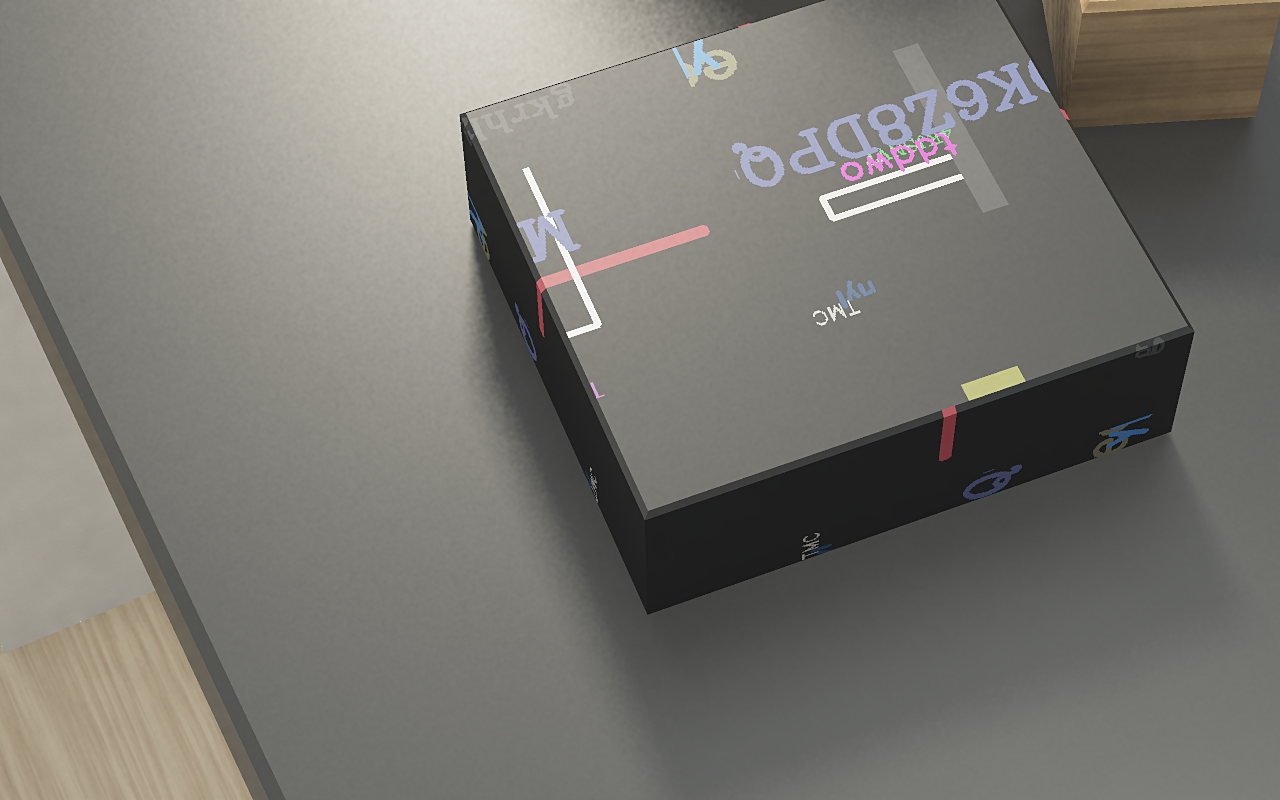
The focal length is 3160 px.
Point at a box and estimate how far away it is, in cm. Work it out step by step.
Location: (818, 283)
Edges: (538, 369), (1100, 173)
Size in the image = √((1100 − 538)² + (369 − 173)²) = 595 px
Actual size ≈ 8.8 cm
Distance from the camera = focal length × actual size / size in the image = 3160 × 8.8 / 595 = 46.7 cm
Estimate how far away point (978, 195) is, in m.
0.464
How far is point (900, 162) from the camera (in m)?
0.468
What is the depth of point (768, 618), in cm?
45.9
